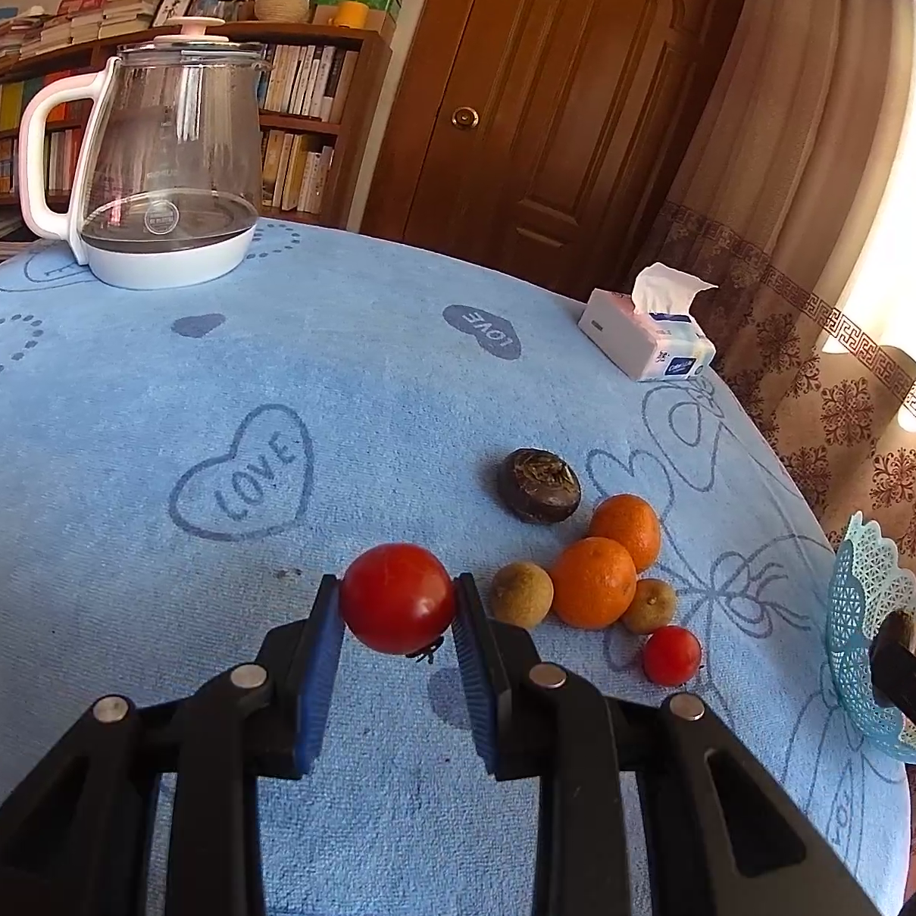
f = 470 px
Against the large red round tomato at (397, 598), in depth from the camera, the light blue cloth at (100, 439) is farther.
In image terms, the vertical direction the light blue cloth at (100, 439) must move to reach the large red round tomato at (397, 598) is down.
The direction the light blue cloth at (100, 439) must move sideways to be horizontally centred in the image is right.
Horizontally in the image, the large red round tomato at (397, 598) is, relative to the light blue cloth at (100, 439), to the right.
